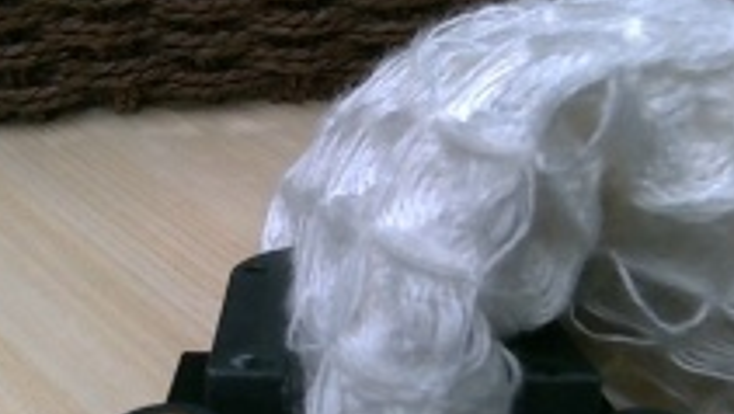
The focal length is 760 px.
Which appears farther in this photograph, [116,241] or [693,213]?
[116,241]

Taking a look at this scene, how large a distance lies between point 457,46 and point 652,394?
49 mm

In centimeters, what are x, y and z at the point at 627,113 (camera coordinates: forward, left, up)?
(7.8, -2.6, 0.9)

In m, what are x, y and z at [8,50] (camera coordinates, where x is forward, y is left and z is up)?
(0.196, 0.096, 0.042)

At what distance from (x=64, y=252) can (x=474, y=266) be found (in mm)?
140

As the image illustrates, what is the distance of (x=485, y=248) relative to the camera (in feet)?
0.241

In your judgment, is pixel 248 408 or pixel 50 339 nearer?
pixel 248 408

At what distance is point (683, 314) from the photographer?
0.088 metres

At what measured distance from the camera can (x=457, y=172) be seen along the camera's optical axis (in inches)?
2.93

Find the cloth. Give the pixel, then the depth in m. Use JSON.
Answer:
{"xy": [673, 273], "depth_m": 0.086}

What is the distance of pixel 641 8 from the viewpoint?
0.085 meters

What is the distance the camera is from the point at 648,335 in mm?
90

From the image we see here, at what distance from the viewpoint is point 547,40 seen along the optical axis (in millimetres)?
80

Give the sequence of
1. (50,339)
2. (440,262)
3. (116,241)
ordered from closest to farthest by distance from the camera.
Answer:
(440,262)
(50,339)
(116,241)

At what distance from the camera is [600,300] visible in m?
0.090

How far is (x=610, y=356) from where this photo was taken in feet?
0.307

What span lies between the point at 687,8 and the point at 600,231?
2.5cm
